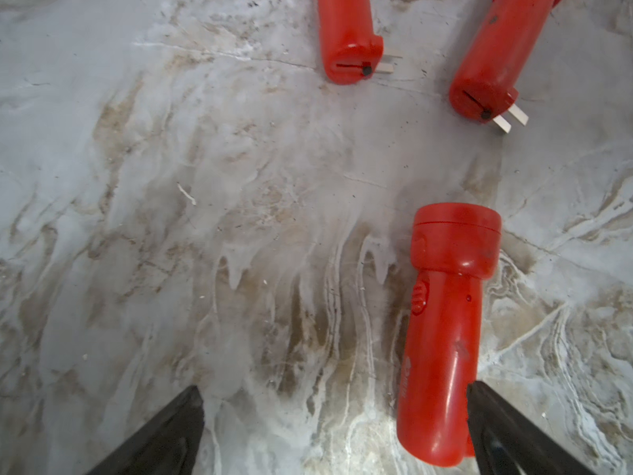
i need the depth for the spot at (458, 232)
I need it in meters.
0.128 meters.

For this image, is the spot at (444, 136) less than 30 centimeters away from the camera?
Yes.

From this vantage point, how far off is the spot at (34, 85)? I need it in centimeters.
20.5 centimeters.

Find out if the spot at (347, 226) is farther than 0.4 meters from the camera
No.

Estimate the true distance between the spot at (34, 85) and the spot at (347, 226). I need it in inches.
9.5 inches.

